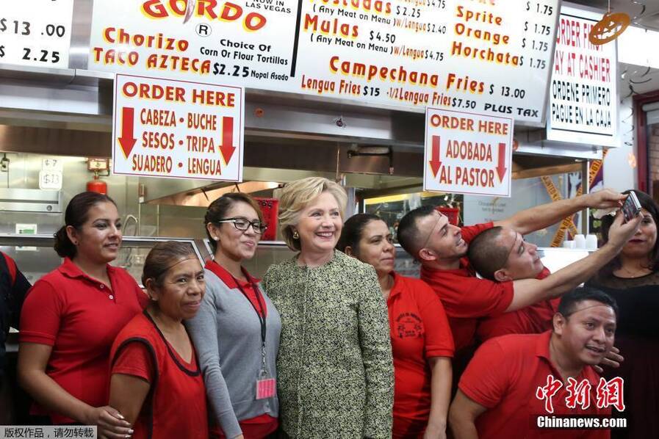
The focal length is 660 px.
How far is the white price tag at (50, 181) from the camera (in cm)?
685.5
